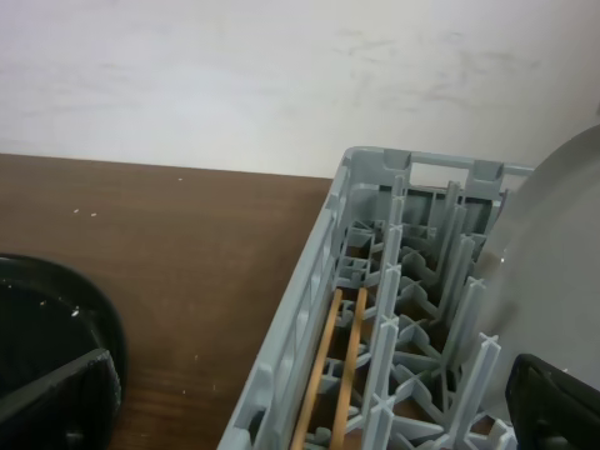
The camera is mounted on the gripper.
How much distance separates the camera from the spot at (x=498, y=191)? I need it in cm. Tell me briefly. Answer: Close to 41.7 cm.
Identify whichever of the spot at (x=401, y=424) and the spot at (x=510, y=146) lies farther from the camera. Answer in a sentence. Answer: I think the spot at (x=510, y=146).
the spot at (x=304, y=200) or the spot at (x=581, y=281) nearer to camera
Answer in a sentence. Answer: The spot at (x=581, y=281) is closer.
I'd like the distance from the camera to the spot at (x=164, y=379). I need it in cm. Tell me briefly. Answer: Roughly 29.9 cm.
